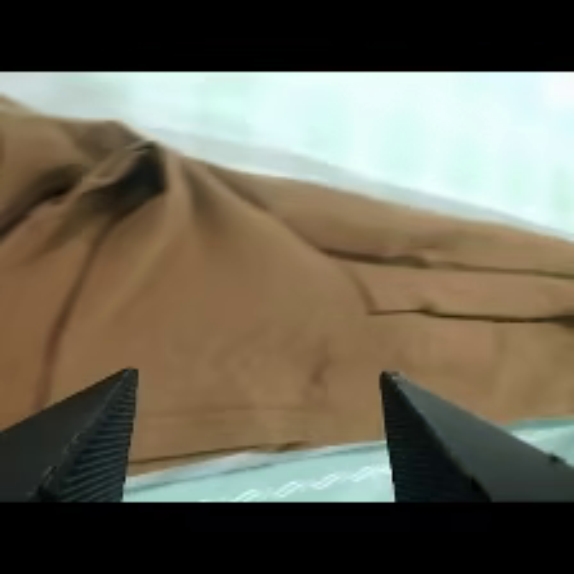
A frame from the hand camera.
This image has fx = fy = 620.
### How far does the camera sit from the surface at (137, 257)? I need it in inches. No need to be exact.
13

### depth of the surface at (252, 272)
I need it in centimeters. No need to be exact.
37

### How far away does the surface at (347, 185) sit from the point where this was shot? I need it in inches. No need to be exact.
16

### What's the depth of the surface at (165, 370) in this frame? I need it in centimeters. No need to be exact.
33

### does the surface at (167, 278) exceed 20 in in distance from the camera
no

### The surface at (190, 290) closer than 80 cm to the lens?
yes

